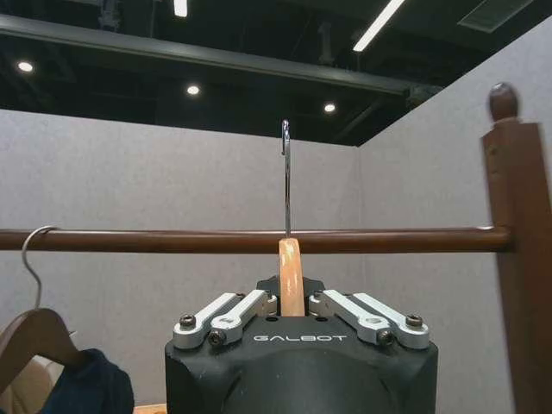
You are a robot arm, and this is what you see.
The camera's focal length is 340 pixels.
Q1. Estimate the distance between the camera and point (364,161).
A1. 2.24 meters.

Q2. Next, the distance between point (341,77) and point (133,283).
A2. 3.30 meters.

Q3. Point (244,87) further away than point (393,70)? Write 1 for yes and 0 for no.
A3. 1

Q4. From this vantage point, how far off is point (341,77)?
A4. 3.96 meters.

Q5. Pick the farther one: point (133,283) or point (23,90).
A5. Point (23,90).

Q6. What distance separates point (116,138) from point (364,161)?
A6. 1.54 meters.

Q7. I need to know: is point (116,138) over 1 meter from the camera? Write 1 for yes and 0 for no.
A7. 1

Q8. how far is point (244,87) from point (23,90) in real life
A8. 3.18 meters.

